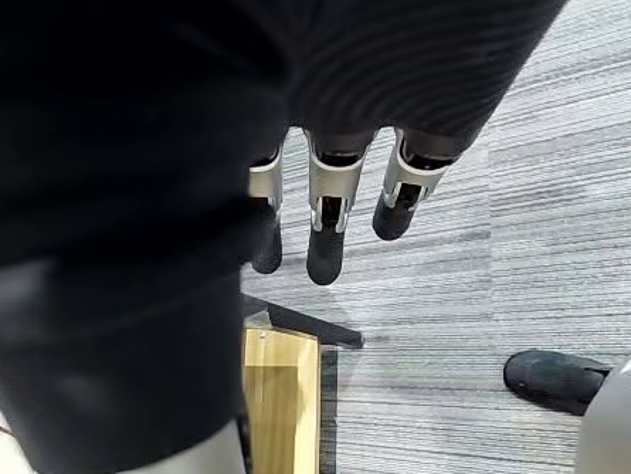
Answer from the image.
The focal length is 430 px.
Estimate depth: point (465, 78). Answer in a sentence.
=> The depth of point (465, 78) is 3.0 inches.
Measured from the camera, is point (461, 294) farther than point (281, 125)?
=> yes
State how much farther from the camera point (491, 284) is than point (536, 460). Answer in a sentence.
=> The depth gap between point (536, 460) and the farther point (491, 284) is 3.1 inches.
How far into the scene is point (616, 27), counting from the camera? Answer in a sentence.
=> Point (616, 27) sits 23.1 inches from the camera.
How far is point (525, 142) from me, looking through this camera? Answer in a sentence.
=> In camera coordinates, point (525, 142) has a depth of 23.2 inches.
Can you measure point (465, 78) to point (461, 294)? Answer in a sentence.
=> From point (465, 78) to point (461, 294) it is 20.7 inches.
